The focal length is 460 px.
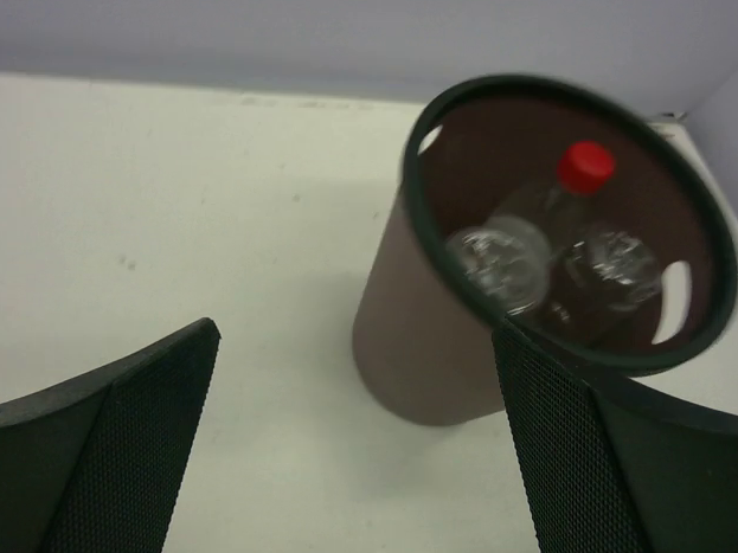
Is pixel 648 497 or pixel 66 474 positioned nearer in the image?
pixel 648 497

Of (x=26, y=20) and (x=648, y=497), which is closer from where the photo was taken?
(x=648, y=497)

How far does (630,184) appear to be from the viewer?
1.000 feet

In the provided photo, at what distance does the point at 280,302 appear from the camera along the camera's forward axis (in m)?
0.447

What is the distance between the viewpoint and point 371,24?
0.543 meters

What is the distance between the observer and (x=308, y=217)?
1.636ft

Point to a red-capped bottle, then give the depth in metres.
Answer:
(583, 167), 0.288 metres

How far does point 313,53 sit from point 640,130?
1.338 feet

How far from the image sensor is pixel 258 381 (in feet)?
1.341

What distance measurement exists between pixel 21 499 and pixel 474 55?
64.7 cm

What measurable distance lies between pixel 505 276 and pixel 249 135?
0.391 m

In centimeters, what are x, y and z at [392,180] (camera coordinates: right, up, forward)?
(2.8, 11.4, 54.8)

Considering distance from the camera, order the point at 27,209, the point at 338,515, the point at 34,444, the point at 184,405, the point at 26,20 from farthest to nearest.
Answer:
the point at 26,20, the point at 27,209, the point at 338,515, the point at 184,405, the point at 34,444

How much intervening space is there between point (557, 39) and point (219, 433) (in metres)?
0.613

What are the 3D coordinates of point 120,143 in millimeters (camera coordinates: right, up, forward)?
(-266, 142, 492)

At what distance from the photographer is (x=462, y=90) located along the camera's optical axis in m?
0.270

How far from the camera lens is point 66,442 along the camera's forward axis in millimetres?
88

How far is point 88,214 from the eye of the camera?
44.8 centimetres
